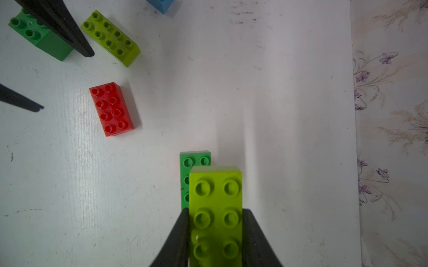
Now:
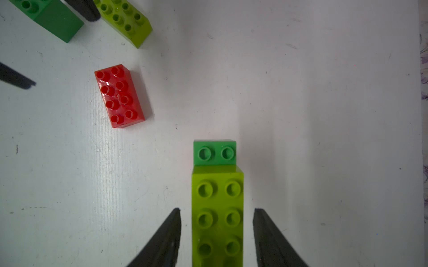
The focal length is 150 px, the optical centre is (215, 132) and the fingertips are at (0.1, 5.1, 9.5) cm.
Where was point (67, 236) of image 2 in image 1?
[62, 234]
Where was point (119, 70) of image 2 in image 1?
[112, 87]
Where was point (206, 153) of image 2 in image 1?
[189, 162]
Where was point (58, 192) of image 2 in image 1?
[52, 194]
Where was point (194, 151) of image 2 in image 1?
[180, 160]
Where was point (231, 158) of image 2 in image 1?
[207, 164]
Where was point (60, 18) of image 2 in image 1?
[57, 42]
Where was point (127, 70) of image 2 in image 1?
[118, 87]
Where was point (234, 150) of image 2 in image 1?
[209, 158]
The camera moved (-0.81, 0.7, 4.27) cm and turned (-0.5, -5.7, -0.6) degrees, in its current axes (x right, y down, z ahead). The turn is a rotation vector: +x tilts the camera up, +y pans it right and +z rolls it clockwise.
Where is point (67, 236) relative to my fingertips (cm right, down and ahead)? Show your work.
Same point in image 1: (62, 234)
Lens distortion: small
Without the rotation = (62, 234) rotated by (0.5, 5.7, 0.6) degrees = (90, 222)
Parallax in x = 90 - 67 = 23 px
Pixels from centre = 90 - 215 = -125 px
Depth = (focal length * move right - pixels from centre * move ahead) / parallax = (150 * (-0.81) - (-125) * 4.27) / 23 = (-121.5 - (-533.75)) / 23 = 412.25 / 23 = 17.9 cm
Right of the camera: about -17.7 cm
Down from the camera: about 11.6 cm
From the fingertips = (right, down, depth) - fingertips = (-17.7, 11.6, 17.9) - (0.1, 5.1, 9.5) = (-17.8, 6.5, 8.4) cm
Would the fingertips close on that exact spot? no
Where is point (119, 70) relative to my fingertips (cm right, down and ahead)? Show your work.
Same point in image 1: (112, 87)
Lens distortion: small
Without the rotation = (112, 87) rotated by (0.5, 5.7, 0.6) degrees = (133, 87)
Parallax in y = 87 - 70 = 17 px
Pixels from centre = 87 - 132 = -45 px
Depth = (focal length * move down - pixels from centre * move ahead) / parallax = (150 * 0.7 - (-45) * 4.27) / 17 = (105 - (-192.15)) / 17 = 297.15 / 17 = 17.5 cm
Right of the camera: about -11.2 cm
Down from the camera: about -6.8 cm
From the fingertips = (right, down, depth) - fingertips = (-11.2, -6.8, 17.5) - (0.1, 5.1, 9.5) = (-11.3, -11.9, 8.0) cm
Would the fingertips close on that exact spot? no
